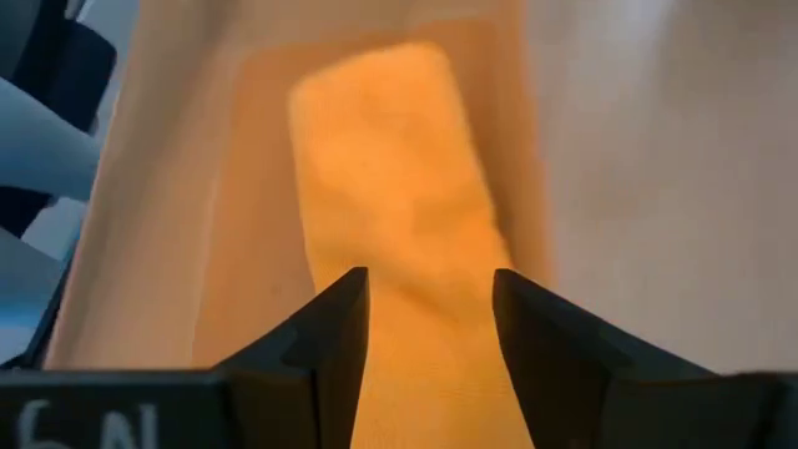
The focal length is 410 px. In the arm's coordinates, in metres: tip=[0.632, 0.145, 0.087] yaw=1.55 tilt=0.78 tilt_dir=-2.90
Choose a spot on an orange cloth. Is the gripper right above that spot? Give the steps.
Orange cloth: at (397, 207)
Where the gripper would land: (457, 319)
Gap right in the image ≈ -0.021 m
Gap up in the image ≈ 0.045 m
Image right, in the arm's axes = (cos(yaw), sin(yaw)) = (cos(1.55), sin(1.55)) = (0.021, 1.000)
Image up, in the arm's axes = (-sin(yaw), cos(yaw)) = (-1.000, 0.021)
Move = gap right × image right + gap up × image up = -0.021 × (0.021, 1.000) + 0.045 × (-1.000, 0.021) = (-0.045, -0.020) m
Target = tip + move = (0.632, 0.145) + (-0.045, -0.020) = (0.587, 0.125) m
Length of the move = √((-0.045)² + (-0.020)²) = 0.049 m
Lined up (within 0.02 m)? 0.049 ≥ 0.02, so no
